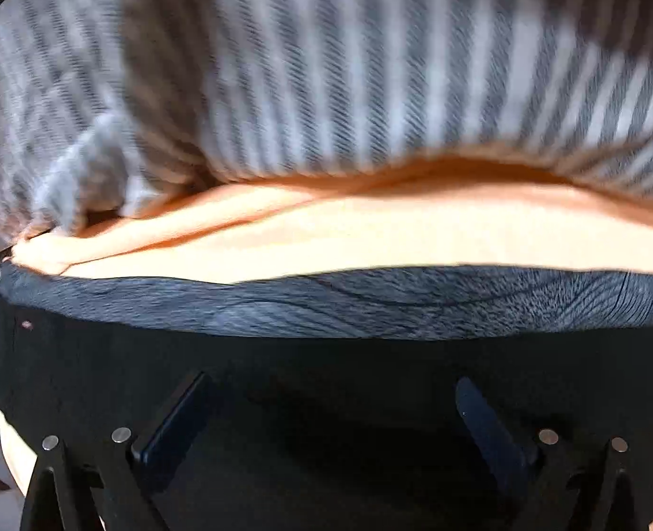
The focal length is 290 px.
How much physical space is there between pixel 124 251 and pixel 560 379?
308mm

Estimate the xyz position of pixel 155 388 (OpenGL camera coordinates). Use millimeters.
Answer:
(-116, -82, -160)

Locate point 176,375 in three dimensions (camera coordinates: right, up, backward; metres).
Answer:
(-0.098, -0.070, -0.162)

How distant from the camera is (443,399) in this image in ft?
0.44

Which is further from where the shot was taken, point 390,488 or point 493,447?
point 390,488

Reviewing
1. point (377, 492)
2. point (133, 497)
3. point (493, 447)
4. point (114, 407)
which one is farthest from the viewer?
point (114, 407)

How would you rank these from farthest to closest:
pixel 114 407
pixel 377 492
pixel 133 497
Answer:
pixel 114 407 → pixel 377 492 → pixel 133 497

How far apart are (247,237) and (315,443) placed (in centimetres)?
11.8

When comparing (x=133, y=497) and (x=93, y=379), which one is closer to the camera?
(x=133, y=497)

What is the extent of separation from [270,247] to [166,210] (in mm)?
77

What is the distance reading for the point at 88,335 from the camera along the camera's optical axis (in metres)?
0.20

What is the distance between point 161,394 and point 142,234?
0.359 feet

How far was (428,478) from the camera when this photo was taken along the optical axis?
11.0 centimetres

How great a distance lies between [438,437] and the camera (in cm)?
12.3

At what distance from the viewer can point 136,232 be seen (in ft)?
0.57

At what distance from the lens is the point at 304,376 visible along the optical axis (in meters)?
0.15

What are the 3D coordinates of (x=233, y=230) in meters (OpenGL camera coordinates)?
(-0.054, 0.021, -0.163)

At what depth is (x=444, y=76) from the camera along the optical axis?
0.279 feet

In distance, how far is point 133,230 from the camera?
17.4 centimetres

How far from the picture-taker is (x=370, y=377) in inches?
5.72

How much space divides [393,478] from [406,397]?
4.4cm

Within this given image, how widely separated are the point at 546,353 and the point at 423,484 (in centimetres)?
10.5
